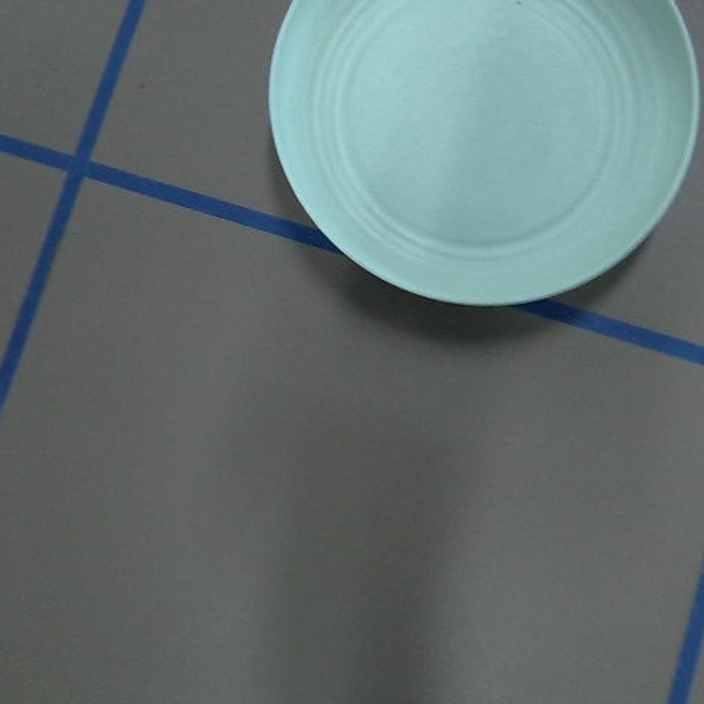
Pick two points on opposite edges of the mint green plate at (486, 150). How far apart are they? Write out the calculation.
True size ≈ 22.2 cm
Edges: (279, 152), (691, 152)
Apparent size = 691 - 279 = 412 px
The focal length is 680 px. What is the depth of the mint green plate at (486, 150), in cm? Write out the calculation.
Distance from the camera = focal length · true size / apparent size = 680 · 22.2 / 412 = 36.6 cm
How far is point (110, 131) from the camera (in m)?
0.407
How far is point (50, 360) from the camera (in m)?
0.397
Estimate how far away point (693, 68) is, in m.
0.363
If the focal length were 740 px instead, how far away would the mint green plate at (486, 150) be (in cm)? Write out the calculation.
Distance from the camera = focal length · true size / apparent size = 740 · 22.2 / 412 = 39.9 cm
